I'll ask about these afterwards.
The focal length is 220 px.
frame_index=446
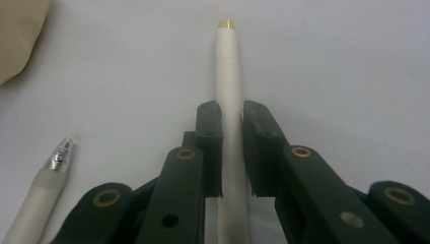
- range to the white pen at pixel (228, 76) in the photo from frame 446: 10 cm
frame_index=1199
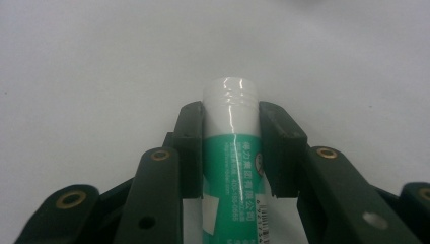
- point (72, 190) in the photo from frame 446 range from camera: 10 cm
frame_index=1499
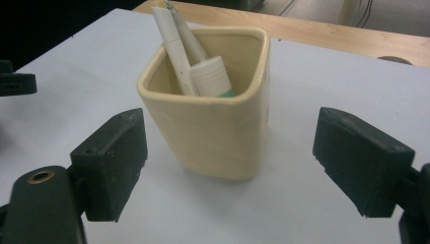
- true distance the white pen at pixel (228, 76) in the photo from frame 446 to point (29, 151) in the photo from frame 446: 11 cm
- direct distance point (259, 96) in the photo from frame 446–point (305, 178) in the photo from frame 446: 6 cm
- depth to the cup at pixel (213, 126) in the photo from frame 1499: 14 cm
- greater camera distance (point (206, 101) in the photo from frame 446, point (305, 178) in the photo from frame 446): Point (206, 101) in the photo from frame 446
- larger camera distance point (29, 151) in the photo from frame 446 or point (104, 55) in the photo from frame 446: Point (104, 55) in the photo from frame 446
